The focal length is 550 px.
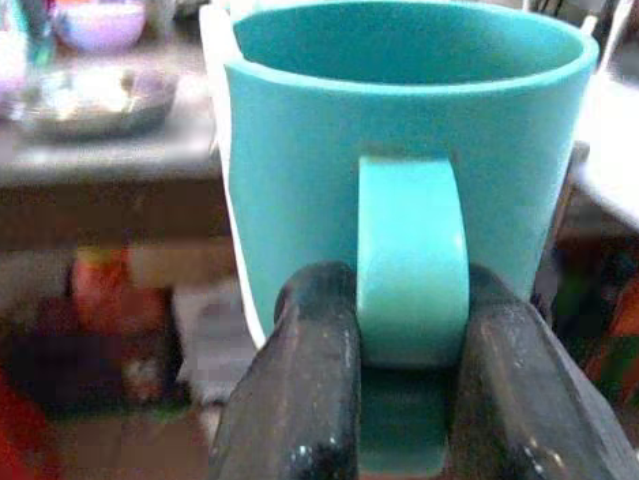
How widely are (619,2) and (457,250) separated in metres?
0.848

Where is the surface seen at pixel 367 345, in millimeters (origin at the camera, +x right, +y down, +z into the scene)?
(6, 14, 73)

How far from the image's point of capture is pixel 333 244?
3.74 inches

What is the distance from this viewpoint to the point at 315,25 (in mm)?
139

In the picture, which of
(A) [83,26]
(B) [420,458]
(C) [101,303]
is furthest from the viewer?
(C) [101,303]

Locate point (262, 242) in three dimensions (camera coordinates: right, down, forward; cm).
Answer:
(-1.1, 0.0, 10.9)

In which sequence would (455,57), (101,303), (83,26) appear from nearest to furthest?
(455,57) < (83,26) < (101,303)

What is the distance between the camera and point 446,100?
80mm

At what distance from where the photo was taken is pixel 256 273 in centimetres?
11.8

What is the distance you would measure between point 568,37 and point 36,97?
56.2 centimetres

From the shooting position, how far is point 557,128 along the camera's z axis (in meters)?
0.091

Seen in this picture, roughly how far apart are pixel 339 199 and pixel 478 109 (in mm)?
25

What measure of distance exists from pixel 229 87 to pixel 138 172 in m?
0.395

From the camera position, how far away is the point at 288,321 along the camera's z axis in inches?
2.91

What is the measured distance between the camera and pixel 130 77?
23.07 inches

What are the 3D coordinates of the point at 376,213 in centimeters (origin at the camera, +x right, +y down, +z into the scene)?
(0.8, -0.4, 7.5)

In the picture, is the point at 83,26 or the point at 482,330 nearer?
the point at 482,330

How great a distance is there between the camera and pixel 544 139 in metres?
0.090

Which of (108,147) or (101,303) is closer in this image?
(108,147)

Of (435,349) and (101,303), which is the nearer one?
(435,349)

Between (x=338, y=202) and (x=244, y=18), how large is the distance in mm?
60

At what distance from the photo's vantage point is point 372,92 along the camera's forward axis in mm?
79

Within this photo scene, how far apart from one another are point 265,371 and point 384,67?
106 mm
